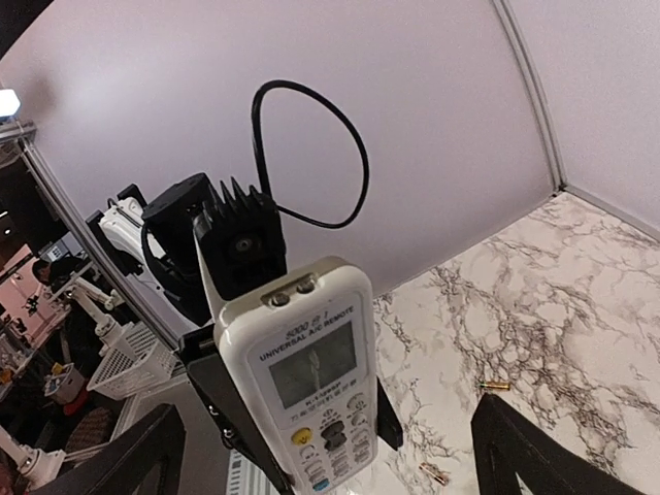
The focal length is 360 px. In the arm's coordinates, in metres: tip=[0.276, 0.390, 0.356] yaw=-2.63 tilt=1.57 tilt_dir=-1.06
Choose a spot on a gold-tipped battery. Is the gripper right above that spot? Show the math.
Gold-tipped battery: at (491, 386)
Spot straight below the gripper: below the picture
Offset right in the picture ≈ 0.077 m
Offset up in the picture ≈ 0.226 m
Picture right, in the arm's axes = (cos(yaw), sin(yaw)) = (cos(-2.63), sin(-2.63)) = (-0.872, -0.490)
Picture up, in the arm's axes = (-sin(yaw), cos(yaw)) = (0.490, -0.872)
Move = offset right * picture right + offset up * picture up = 0.077 * (-0.872, -0.490) + 0.226 * (0.490, -0.872) = (0.044, -0.235) m
New position = tip + move = (0.276, 0.390) + (0.044, -0.235) = (0.320, 0.155) m
Distance to move = sqrt(0.044^2 + (-0.235)^2) = 0.239 m
Lined up (within 0.02 m)? 0.239 >= 0.02, so no
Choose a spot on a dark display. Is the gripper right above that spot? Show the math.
Dark display: at (326, 360)
Spot straight below the gripper: below the picture
Offset right in the picture ≈ 0.003 m
Offset up in the picture ≈ 0.019 m
Picture right, in the arm's axes = (cos(yaw), sin(yaw)) = (cos(-2.63), sin(-2.63)) = (-0.872, -0.490)
Picture up, in the arm's axes = (-sin(yaw), cos(yaw)) = (0.490, -0.872)
Move = offset right * picture right + offset up * picture up = 0.003 * (-0.872, -0.490) + 0.019 * (0.490, -0.872) = (0.007, -0.018) m
New position = tip + move = (0.276, 0.390) + (0.007, -0.018) = (0.283, 0.372) m
Distance to move = sqrt(0.007^2 + (-0.018)^2) = 0.019 m
Lined up (within 0.02 m)? 0.019 < 0.02, so yes
